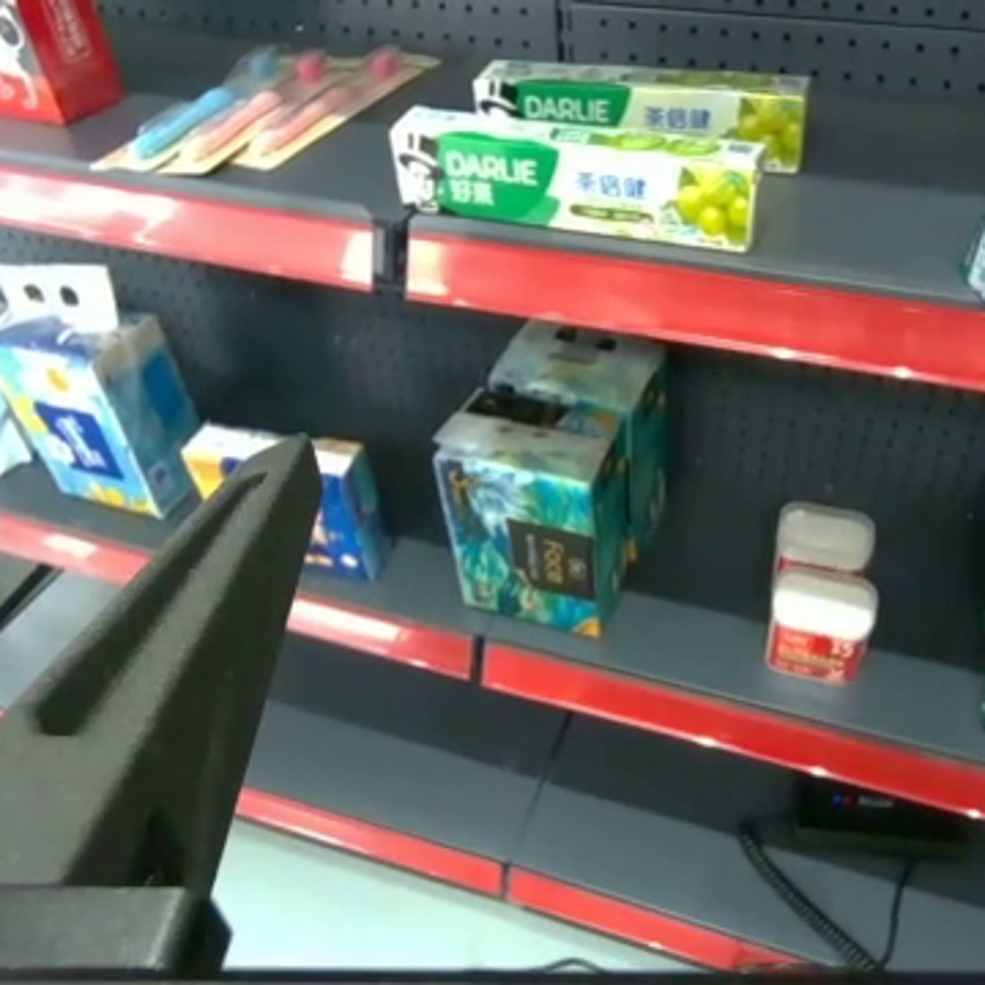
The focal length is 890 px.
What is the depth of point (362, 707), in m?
1.10
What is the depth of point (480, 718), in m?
1.10
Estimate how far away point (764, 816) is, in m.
1.02
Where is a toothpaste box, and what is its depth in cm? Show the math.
Location: (704, 105)
Opposite edges: (475, 101), (806, 125)
Size in the image = √((806 - 475)² + (125 - 101)²) = 332 px
Physical size ≈ 21.5 cm
Depth = focal length · physical size / size in the image = 890 · 21.5 / 332 = 57.6 cm
